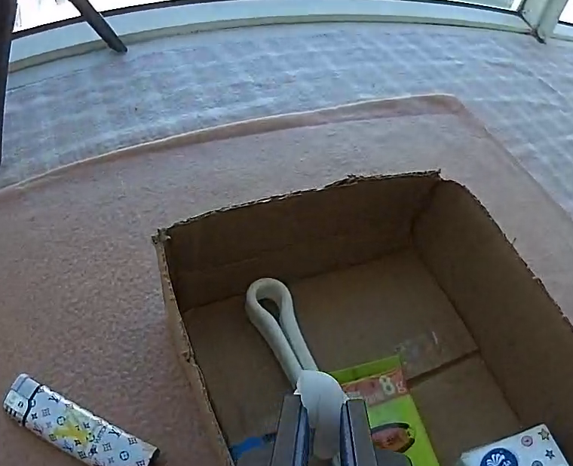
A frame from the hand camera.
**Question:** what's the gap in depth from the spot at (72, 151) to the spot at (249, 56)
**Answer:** 5.0 inches

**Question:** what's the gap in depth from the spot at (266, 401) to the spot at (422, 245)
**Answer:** 2.7 inches

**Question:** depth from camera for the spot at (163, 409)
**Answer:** 8.3 inches

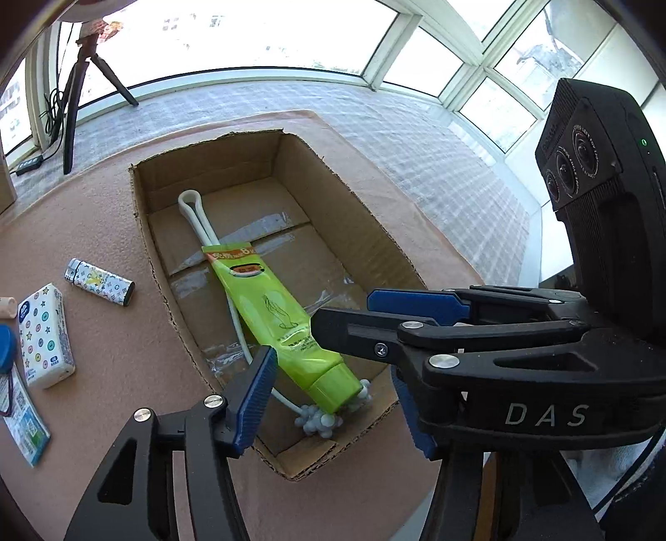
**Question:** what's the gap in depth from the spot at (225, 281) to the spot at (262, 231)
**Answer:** 2.8 inches

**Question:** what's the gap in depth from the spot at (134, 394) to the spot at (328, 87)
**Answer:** 15.9 inches

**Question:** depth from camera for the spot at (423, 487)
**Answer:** 7.1 inches

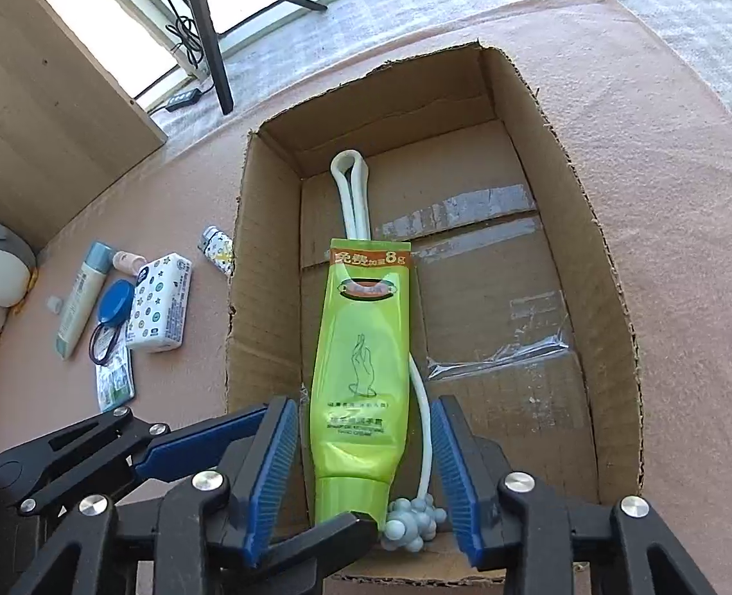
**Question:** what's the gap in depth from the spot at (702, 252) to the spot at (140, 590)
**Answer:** 2.4 inches

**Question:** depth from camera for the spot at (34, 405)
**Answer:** 15.3 inches

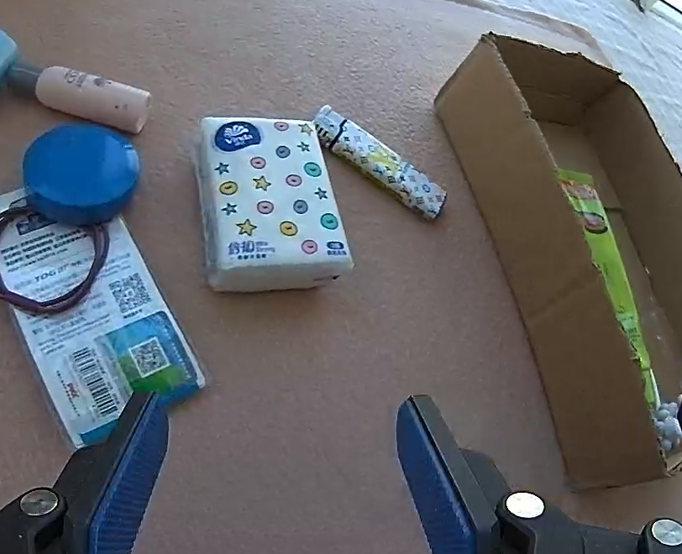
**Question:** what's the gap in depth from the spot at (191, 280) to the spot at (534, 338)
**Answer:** 2.4 inches

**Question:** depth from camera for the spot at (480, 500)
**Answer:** 3.3 inches

